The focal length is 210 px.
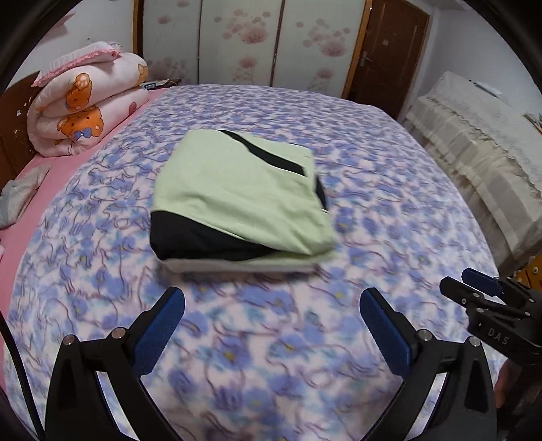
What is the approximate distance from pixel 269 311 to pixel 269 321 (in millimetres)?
16

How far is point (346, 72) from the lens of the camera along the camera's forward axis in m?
1.46

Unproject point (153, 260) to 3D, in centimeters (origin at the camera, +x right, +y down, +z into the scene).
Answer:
(-20.9, 5.4, 33.0)

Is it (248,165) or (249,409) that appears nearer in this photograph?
(249,409)

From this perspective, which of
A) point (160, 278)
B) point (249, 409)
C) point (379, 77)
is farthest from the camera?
point (379, 77)

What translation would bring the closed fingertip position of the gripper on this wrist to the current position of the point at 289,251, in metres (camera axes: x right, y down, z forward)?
(0.028, -0.004, 0.166)

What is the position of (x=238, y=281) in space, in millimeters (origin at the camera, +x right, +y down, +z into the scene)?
(-50, 83, 327)

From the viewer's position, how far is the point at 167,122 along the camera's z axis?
2.242 feet

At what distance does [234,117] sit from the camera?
2.454ft

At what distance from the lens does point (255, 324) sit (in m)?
0.29

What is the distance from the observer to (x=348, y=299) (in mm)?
324

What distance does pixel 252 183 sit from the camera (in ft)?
1.08

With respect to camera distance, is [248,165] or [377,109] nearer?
[248,165]

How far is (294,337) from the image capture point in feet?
0.91

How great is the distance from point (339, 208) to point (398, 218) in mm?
168

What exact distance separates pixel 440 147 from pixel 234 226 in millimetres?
1612

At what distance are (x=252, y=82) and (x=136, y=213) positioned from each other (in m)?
1.82

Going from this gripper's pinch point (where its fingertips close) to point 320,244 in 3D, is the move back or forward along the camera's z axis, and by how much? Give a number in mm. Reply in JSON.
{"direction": "forward", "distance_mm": 157}

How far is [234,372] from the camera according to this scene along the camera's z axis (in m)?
0.24

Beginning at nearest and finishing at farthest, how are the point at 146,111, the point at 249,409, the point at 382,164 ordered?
the point at 249,409, the point at 382,164, the point at 146,111

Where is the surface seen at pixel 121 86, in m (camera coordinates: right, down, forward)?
(-0.700, -0.679, 0.617)

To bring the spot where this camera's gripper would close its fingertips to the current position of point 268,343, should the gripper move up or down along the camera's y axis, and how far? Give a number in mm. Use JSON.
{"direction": "down", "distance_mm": 128}

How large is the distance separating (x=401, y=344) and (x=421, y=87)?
10.295ft

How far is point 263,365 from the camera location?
24.8 cm

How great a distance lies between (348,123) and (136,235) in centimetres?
96.2

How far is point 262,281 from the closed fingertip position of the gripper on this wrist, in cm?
20.6

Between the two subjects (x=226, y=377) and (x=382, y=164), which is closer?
(x=226, y=377)
